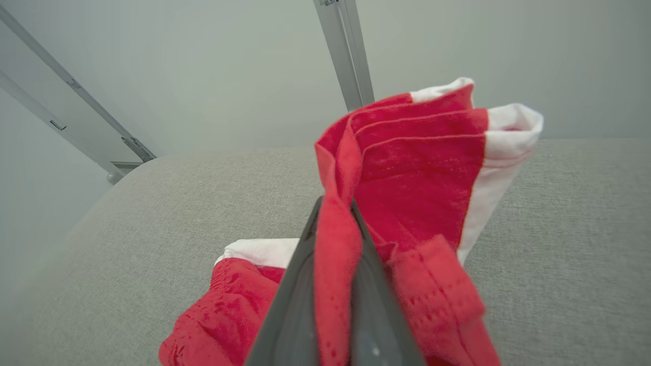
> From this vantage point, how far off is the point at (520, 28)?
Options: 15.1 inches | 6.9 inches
15.1 inches
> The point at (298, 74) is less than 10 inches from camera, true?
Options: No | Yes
No
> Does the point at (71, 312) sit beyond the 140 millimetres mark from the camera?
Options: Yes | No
Yes
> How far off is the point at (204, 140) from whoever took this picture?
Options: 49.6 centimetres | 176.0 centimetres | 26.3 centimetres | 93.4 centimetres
93.4 centimetres
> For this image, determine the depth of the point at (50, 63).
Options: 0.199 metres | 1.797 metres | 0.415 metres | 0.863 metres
0.863 metres
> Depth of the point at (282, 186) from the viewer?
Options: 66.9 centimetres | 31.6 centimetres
31.6 centimetres
